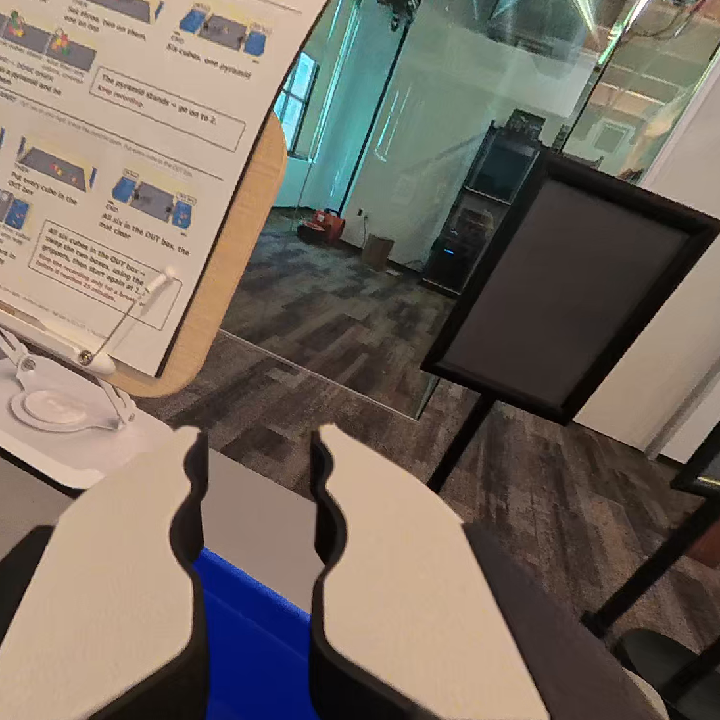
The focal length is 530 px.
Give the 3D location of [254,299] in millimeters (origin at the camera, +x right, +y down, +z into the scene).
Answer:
(-820, -405, 3898)

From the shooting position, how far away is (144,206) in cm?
40.5

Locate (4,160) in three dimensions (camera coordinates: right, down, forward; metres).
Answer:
(-0.288, -0.157, 0.414)

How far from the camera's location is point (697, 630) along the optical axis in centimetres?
210.0

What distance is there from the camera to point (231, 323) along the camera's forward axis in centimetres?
322.9

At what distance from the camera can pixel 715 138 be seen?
3566 mm

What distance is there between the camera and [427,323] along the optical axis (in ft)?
17.301

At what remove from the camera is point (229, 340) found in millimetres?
2940

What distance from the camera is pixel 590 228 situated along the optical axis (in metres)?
0.786

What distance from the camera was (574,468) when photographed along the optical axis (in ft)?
10.520

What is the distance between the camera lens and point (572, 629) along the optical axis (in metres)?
0.076
